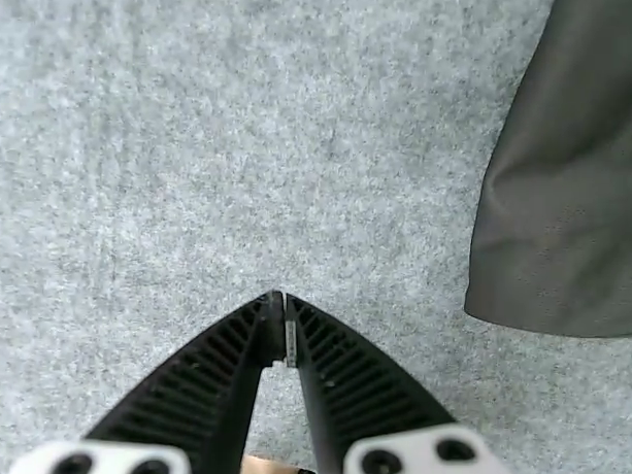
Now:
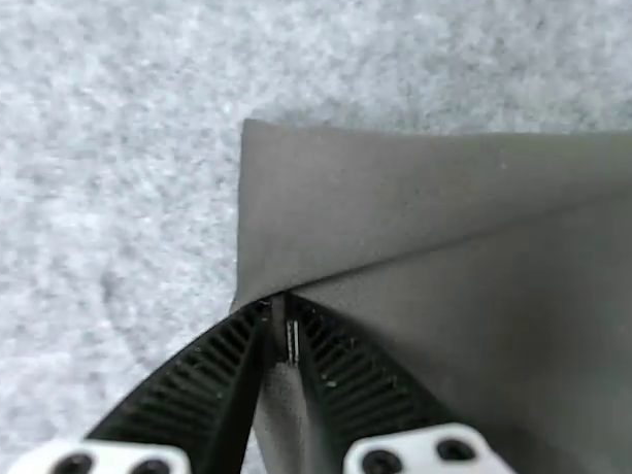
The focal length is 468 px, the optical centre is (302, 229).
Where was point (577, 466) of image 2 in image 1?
out of view
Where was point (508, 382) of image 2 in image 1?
out of view
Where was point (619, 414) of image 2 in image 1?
out of view
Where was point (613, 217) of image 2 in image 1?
out of view
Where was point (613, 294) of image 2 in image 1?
out of view
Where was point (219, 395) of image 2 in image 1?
on the gripper
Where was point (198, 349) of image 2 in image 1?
on the gripper
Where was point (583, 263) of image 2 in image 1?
out of view
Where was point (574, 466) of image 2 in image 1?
out of view
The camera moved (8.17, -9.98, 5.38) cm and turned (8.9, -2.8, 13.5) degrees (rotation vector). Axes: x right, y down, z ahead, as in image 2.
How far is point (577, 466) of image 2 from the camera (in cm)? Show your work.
Same point in image 1: out of view, so can't triangulate
Depth by eye ≈ 13.2 cm
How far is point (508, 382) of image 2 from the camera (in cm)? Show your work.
Same point in image 1: out of view, so can't triangulate
Depth by eye ≈ 13.0 cm
